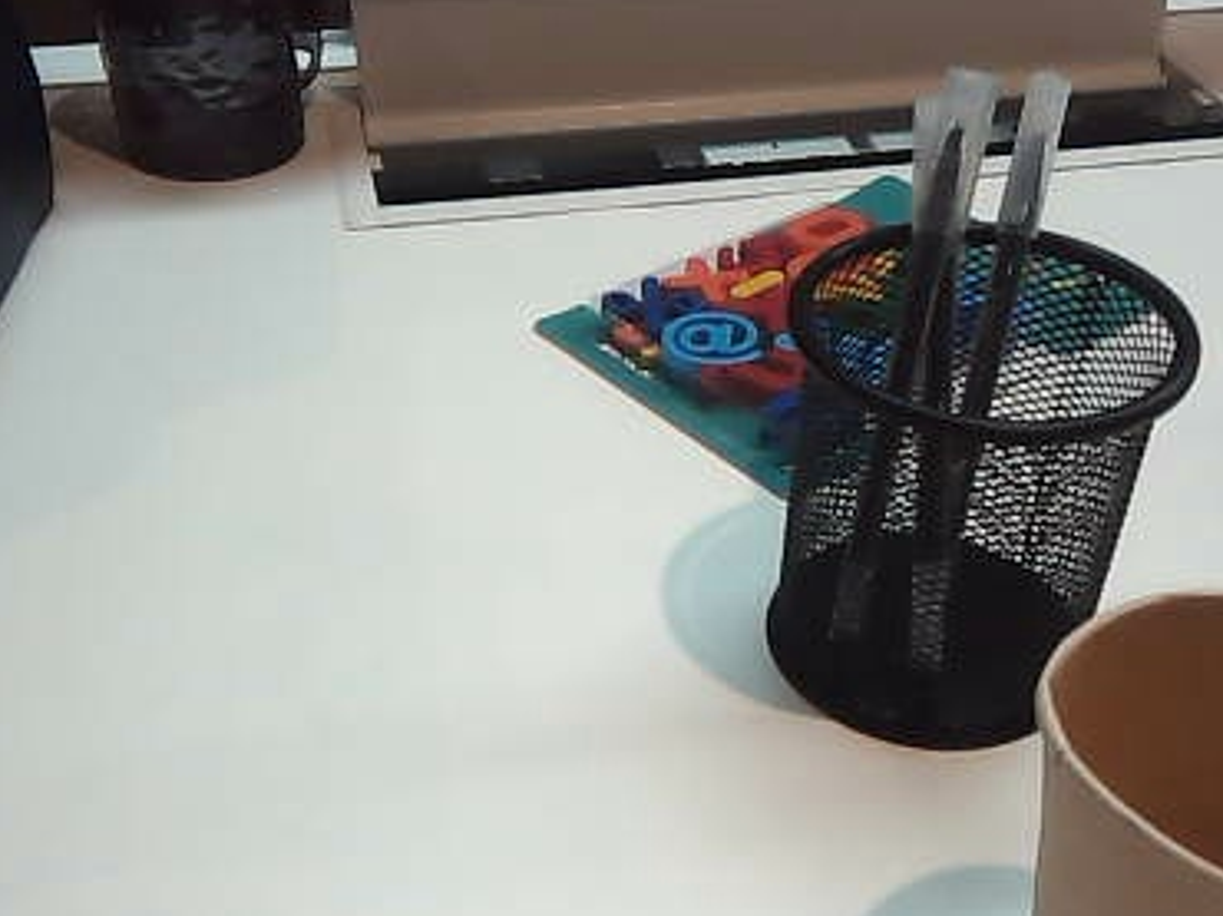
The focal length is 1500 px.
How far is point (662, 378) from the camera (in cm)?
48.9
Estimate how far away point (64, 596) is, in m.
0.41
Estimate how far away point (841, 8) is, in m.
0.66
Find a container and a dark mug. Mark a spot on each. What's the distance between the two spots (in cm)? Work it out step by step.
Container: pixel (986, 504), depth: about 32.1 cm
Dark mug: pixel (203, 14), depth: about 56.5 cm
Gap across the image: about 31.1 cm
Depth gap = 56.5 - 32.1 = 24.4 cm
Total distance = sqrt(gap across the image^2 + depth gap^2) = sqrt(31.1^2 + 24.4^2) = 39.5 cm
